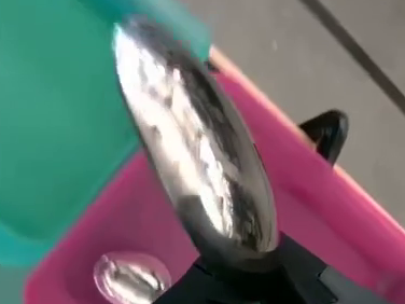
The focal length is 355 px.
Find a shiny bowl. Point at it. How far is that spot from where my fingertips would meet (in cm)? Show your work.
Where the fingertips would meet: at (258, 243), depth ≈ 10.9 cm
Shiny bowl: at (198, 172), depth ≈ 7.3 cm
Ahead = object depth − fingertip depth = 7.3 − 10.9 = -3.6 cm
Right of the fingertips ≈ -1.6 cm
Down from the fingertips ≈ -2.1 cm
Total distance = √(ahead² + right² + down²) = √((-3.6)² + (-1.6)² + (-2.1)²) = 4.5 cm
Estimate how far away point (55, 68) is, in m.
0.263
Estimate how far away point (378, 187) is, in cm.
146.2
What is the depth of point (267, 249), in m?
0.080
